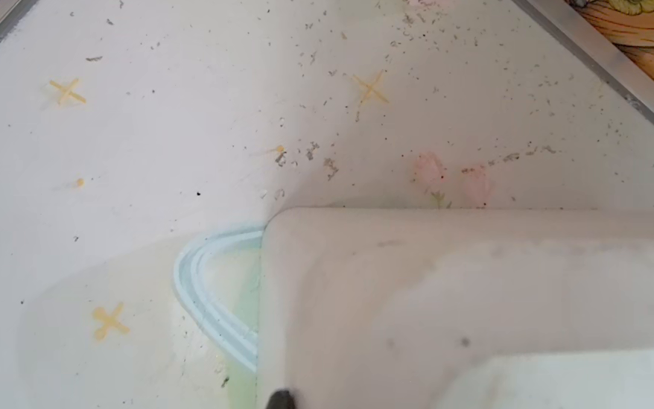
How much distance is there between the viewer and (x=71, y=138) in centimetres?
32.2

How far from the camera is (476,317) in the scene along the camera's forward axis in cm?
8.5

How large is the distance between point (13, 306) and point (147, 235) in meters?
0.083

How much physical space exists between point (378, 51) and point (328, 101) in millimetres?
51

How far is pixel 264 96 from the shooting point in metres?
0.334

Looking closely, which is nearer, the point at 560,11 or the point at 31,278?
the point at 31,278

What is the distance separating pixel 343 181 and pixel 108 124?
154mm

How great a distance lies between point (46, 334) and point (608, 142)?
396 millimetres

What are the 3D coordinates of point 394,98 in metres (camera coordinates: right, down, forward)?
(0.048, -0.071, 0.344)

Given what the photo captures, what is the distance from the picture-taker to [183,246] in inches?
12.87

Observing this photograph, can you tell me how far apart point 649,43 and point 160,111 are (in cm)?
35.9

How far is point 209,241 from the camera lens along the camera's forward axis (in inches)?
12.93

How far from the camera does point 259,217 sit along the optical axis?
33.2cm

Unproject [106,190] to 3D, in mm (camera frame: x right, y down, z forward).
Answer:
(-136, -10, 323)

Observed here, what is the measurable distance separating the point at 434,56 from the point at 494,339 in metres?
0.294

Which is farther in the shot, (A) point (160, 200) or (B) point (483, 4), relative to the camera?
(B) point (483, 4)

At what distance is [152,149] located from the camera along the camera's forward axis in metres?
0.326

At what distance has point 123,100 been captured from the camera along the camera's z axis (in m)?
0.325

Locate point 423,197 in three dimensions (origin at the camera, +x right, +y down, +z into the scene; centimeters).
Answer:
(6.7, -0.6, 34.5)

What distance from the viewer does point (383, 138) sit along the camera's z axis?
1.124ft
